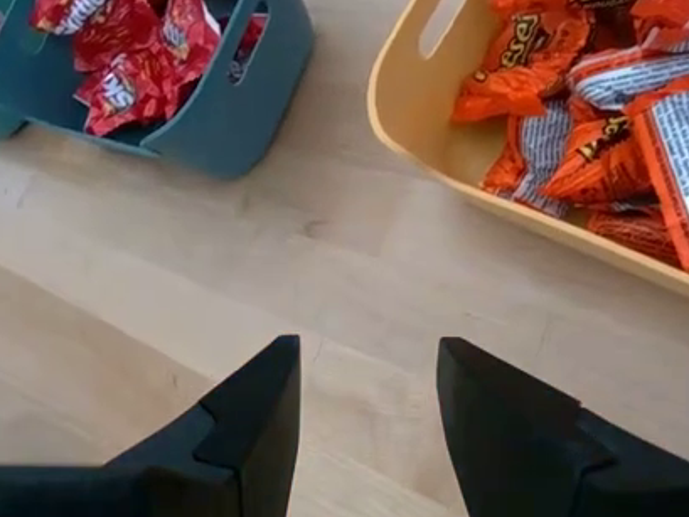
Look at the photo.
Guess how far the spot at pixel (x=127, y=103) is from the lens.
0.340 meters
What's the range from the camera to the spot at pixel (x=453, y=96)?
0.260 meters
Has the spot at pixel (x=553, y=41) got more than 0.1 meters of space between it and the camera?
Yes
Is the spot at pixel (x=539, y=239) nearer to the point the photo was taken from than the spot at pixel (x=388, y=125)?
No
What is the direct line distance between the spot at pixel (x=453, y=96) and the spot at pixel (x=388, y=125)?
0.060 meters
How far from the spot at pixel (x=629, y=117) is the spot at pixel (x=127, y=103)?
0.283 meters
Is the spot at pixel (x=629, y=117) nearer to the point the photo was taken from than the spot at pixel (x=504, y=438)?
No
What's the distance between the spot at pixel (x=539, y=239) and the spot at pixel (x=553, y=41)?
0.086 meters
